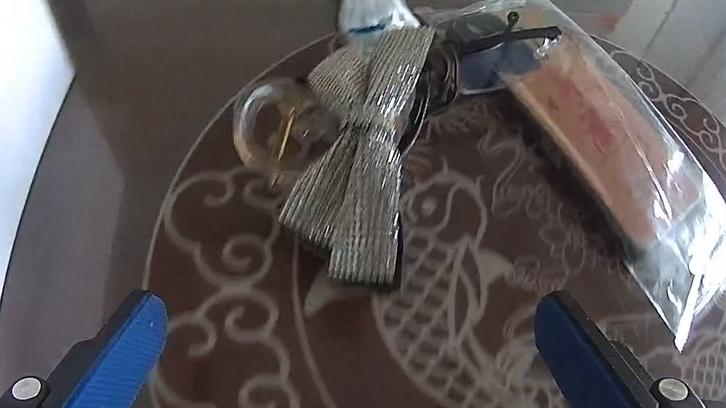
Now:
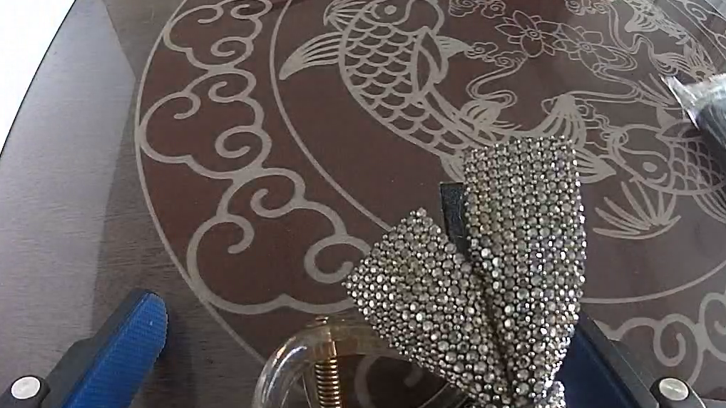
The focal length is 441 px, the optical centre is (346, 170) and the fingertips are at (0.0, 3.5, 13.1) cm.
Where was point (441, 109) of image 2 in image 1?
[476, 359]
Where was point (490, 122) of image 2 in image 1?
[522, 373]
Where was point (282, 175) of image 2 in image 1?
out of view
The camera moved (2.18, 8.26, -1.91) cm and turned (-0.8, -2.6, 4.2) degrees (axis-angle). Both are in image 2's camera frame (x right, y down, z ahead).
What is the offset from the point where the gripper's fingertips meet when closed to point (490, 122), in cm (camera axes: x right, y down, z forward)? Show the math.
In image 1: (522, 373)
Lens distortion: too large to triangulate
Estimated depth ≈ 15.3 cm
Right of the camera ≈ 5.2 cm
Down from the camera ≈ -1.7 cm
From the fingertips = (right, down, depth) - fingertips = (5.2, -1.7, 15.3) - (0.0, 3.5, 13.1) = (5.2, -5.2, 2.2) cm
Would the fingertips close on that exact spot? no
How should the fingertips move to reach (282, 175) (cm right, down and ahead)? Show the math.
In image 1: out of view, so can't triangulate
Estimated depth ≈ 14.1 cm
Right of the camera = (x - centre x) × depth / focal length = (282 - 346) × 14.1 / 441 = -2.0 cm
Down from the camera = (y - centre y) × depth / focal length = (175 - 170) × 14.1 / 441 = 0.2 cm
From the fingertips = (right, down, depth) - fingertips = (-2.0, 0.2, 14.1) - (0.0, 3.5, 13.1) = (-2.0, -3.3, 1.0) cm
Would the fingertips close on that exact spot? no
